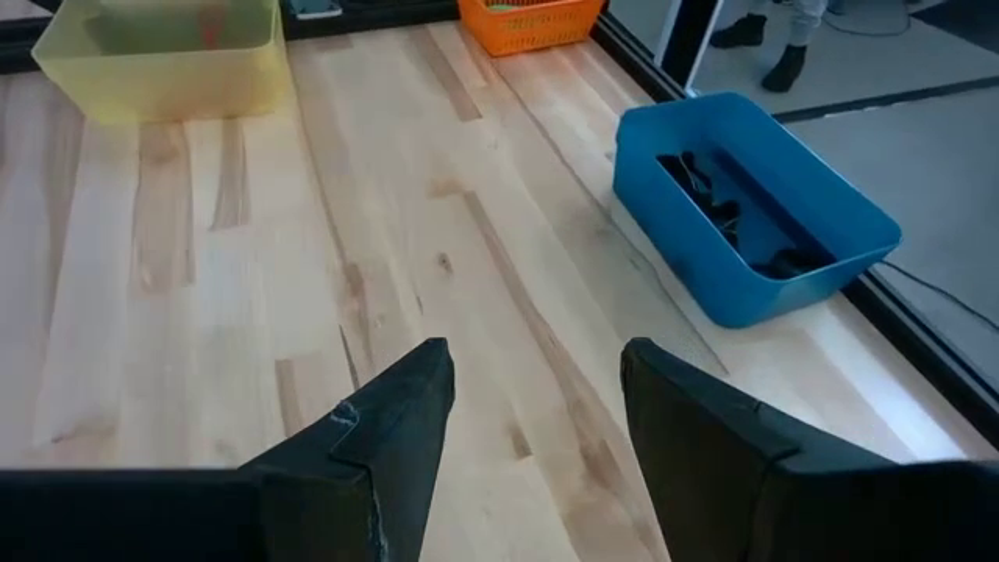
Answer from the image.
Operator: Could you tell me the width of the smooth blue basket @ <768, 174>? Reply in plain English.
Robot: Looks like 18.9cm.
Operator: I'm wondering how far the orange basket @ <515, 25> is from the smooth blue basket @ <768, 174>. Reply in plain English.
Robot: My estimate is 30.0cm.
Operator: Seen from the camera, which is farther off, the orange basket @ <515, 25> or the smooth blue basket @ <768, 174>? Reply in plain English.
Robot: The orange basket is the more distant one.
